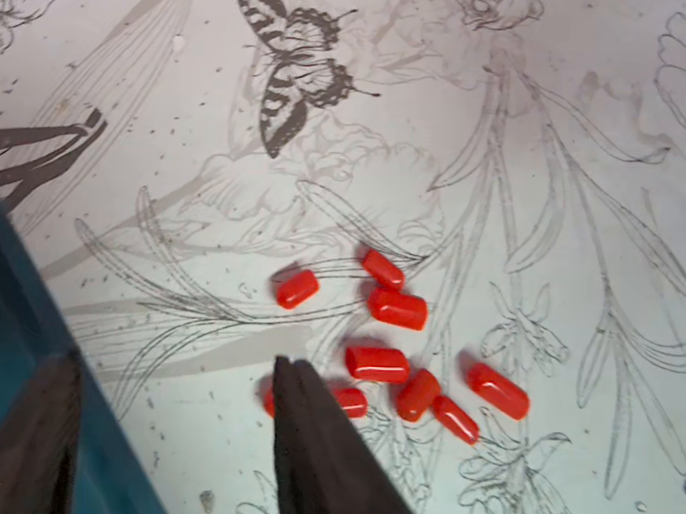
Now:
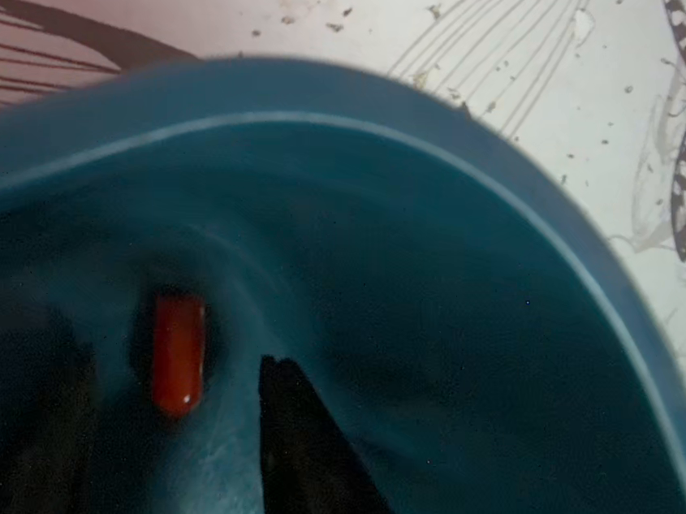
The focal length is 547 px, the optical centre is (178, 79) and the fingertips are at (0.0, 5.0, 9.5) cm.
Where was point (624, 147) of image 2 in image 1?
[218, 103]
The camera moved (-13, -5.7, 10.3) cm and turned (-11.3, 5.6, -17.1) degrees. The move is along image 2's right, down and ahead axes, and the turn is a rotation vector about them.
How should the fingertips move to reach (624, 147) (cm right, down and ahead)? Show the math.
Match in image 1: (218, 103)
Lens distortion: small
Corrected for the turn = (218, 103) rotated by (11.3, -5.6, 17.1) degrees = (172, -1)
Shift in x = 172 - 624 = -452 px
Pixels from centre = 172 - 178 = -6 px
Depth = (focal length * move right - pixels from centre * move ahead) / shift = (547 * (-13) - (-6) * 10.3) / (-452) = (-7111 - (-61.8)) / (-452) = -7049.2 / (-452) = 15.6 cm
Right of the camera ~ 12.8 cm
Down from the camera ~ 1.8 cm
From the fingertips = (right, down, depth) - fingertips = (12.8, 1.8, 15.6) - (0.0, 5.0, 9.5) = (12.8, -3.2, 6.1) cm
Between the fingers? no
